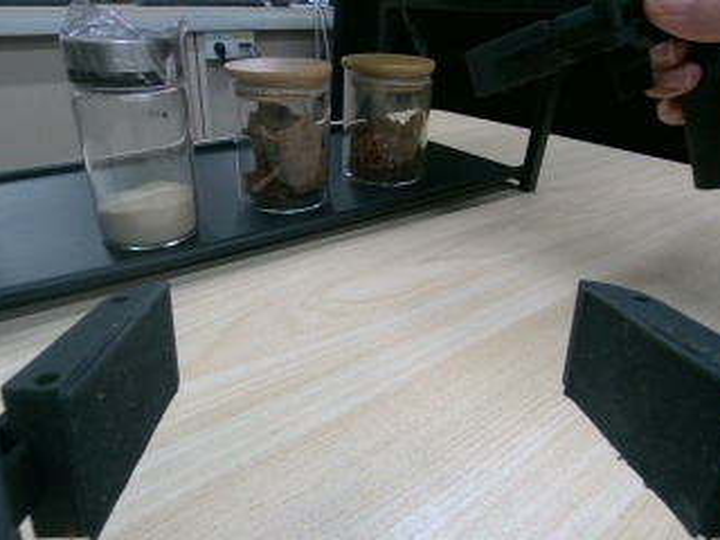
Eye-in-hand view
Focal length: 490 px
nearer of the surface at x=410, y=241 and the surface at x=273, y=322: surface at x=273, y=322
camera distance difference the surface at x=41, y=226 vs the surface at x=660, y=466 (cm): 21.3
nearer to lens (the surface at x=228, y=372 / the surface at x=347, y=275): surface at x=228, y=372
